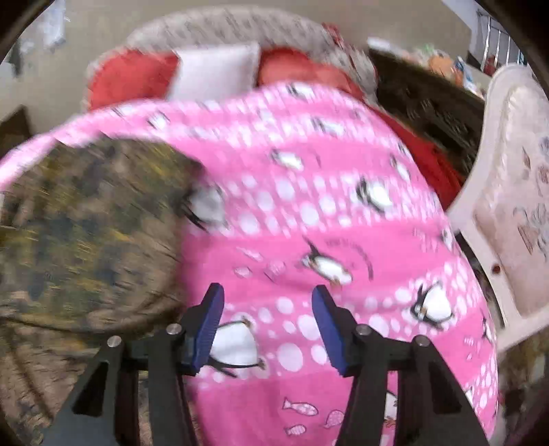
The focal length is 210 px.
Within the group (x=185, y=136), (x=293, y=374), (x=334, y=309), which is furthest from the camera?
(x=185, y=136)

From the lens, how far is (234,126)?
29.0cm

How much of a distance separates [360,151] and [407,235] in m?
0.131

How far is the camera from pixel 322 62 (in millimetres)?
615

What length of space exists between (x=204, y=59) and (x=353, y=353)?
0.797 metres

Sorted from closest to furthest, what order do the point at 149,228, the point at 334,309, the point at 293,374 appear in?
the point at 334,309, the point at 293,374, the point at 149,228

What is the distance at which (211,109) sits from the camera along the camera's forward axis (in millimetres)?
330

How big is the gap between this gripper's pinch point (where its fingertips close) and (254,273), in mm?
48

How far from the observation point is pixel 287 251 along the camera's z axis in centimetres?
18.8

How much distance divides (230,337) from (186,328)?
76mm

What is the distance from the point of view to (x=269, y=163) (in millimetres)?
232

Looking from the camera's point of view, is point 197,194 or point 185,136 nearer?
point 197,194

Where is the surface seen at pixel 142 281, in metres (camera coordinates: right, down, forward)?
(-0.097, 0.037, 0.141)

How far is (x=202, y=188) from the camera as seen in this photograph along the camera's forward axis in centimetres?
21.1

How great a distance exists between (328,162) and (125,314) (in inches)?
10.02

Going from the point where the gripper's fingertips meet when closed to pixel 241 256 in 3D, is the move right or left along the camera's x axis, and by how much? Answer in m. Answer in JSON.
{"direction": "left", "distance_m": 0.025}

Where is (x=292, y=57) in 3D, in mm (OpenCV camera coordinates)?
(89, -653, 583)

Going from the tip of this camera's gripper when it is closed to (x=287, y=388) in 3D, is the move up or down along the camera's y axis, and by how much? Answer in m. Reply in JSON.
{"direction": "down", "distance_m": 0.072}

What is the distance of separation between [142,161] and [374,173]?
0.269 m

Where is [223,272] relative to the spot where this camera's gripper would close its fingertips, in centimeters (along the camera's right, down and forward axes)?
(-3.8, -0.4, 4.3)

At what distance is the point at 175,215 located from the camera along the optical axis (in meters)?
0.177

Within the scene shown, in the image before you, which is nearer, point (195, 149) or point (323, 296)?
point (323, 296)

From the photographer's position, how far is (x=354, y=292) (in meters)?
0.164

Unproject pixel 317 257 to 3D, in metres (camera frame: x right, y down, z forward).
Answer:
(0.044, 0.021, 0.183)

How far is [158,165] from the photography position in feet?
0.629

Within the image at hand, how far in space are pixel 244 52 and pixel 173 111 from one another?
468mm
